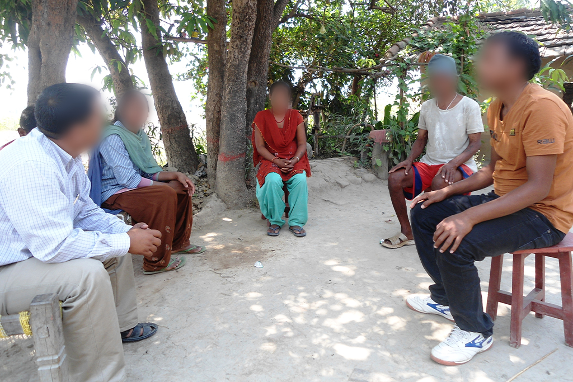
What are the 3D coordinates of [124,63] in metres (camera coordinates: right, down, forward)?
(-2.13, -1.68, 4.92)

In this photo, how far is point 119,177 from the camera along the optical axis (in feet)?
9.82

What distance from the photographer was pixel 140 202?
120 inches

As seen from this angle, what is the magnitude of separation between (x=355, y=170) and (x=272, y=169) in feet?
8.56

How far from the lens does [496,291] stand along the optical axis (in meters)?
2.24

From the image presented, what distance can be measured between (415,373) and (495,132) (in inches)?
55.3

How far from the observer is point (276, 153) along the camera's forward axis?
14.0 feet

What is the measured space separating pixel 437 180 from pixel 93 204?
2.70 m

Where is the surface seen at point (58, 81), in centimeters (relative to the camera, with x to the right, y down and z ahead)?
(-181, -87, 296)

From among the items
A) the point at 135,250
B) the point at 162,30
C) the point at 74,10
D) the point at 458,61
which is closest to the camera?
the point at 135,250

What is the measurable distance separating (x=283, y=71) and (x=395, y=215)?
157 inches

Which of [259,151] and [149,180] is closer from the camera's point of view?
[149,180]

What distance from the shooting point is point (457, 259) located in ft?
6.14

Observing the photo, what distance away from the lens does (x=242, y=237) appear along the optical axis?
399cm

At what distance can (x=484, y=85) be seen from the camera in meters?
2.06

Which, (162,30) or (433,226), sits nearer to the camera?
(433,226)

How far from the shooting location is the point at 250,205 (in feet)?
16.0

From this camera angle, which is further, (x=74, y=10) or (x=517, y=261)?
(x=74, y=10)

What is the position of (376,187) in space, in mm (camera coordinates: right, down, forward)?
(1463, -64, 6082)

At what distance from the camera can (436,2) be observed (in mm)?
9039

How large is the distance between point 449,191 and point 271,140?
7.73 ft

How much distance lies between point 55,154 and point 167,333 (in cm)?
125

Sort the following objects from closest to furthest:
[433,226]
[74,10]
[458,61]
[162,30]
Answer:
[433,226]
[74,10]
[162,30]
[458,61]
